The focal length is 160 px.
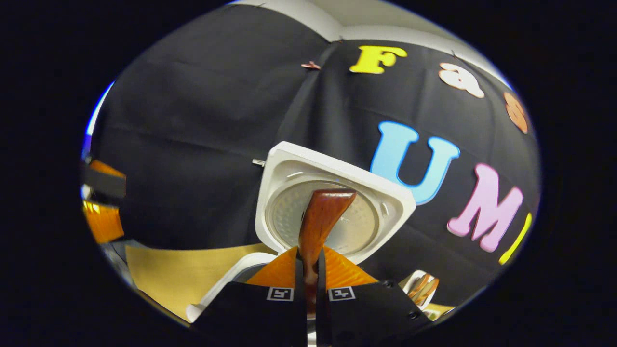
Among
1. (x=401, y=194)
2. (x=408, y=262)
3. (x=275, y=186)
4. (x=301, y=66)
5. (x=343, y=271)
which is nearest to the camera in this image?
(x=343, y=271)

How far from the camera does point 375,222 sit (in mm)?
214

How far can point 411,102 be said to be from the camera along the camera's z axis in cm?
44.1

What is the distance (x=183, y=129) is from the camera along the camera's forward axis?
2.061ft

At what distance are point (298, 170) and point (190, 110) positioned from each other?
897 mm

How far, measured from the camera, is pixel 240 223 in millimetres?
927

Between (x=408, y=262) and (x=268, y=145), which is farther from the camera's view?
(x=268, y=145)

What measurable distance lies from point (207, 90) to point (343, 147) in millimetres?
904

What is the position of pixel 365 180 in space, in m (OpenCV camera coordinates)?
(0.074, 0.006, 0.193)

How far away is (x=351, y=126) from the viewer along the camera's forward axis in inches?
23.08

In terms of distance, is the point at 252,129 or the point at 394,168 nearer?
the point at 394,168

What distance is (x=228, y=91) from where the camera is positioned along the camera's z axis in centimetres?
75.2

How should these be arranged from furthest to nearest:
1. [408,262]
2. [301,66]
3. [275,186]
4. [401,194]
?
[301,66] > [408,262] > [275,186] > [401,194]

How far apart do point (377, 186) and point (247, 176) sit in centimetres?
81.3

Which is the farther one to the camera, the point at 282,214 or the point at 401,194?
the point at 282,214

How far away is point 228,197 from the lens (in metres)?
0.930

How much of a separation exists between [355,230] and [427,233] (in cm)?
42.4

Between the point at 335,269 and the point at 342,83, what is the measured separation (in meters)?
0.771

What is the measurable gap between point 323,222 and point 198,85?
106.8 cm

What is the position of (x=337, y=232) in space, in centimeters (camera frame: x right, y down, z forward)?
(4.7, 10.1, 23.3)

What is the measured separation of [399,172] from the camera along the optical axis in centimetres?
49.9

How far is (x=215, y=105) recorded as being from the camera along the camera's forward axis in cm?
72.6

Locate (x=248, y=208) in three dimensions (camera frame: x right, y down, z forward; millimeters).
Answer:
(-368, 219, 886)
